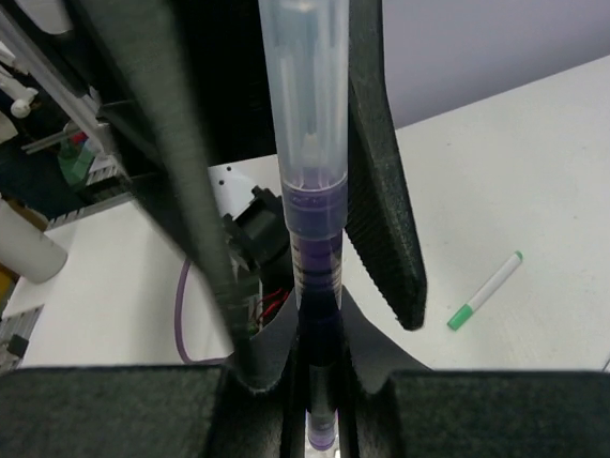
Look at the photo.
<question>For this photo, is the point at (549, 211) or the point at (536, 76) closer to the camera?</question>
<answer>point at (549, 211)</answer>
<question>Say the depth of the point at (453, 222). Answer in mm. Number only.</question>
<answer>548</answer>
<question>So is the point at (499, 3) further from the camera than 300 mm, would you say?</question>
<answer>Yes.</answer>
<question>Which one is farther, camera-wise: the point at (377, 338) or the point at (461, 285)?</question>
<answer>point at (461, 285)</answer>
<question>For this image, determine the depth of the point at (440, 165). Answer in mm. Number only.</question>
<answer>623</answer>
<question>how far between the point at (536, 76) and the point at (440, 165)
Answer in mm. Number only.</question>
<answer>275</answer>
